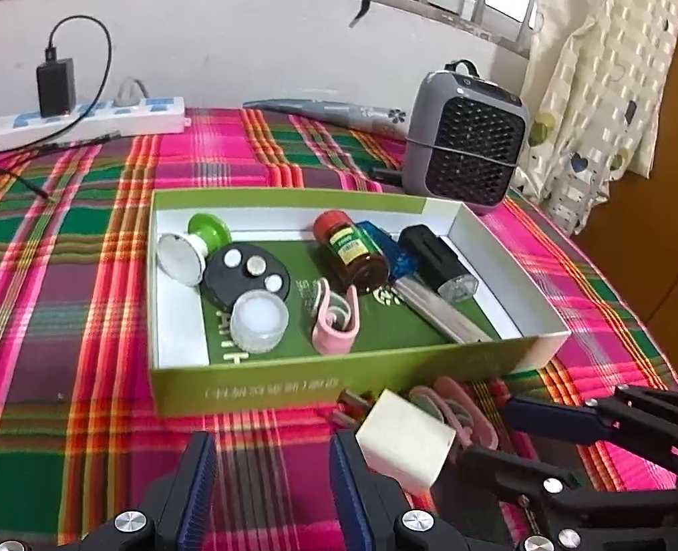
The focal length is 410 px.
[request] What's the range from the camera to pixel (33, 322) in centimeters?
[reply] around 17.7 centimetres
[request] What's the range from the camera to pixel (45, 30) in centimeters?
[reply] around 41.5 centimetres
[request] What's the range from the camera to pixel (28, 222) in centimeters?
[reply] around 24.3 centimetres
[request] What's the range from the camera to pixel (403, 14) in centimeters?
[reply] around 62.8 centimetres
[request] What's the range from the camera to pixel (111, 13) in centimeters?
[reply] around 45.2 centimetres
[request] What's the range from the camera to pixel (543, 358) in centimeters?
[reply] around 23.8 centimetres
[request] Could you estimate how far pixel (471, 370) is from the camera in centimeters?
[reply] around 21.0 centimetres
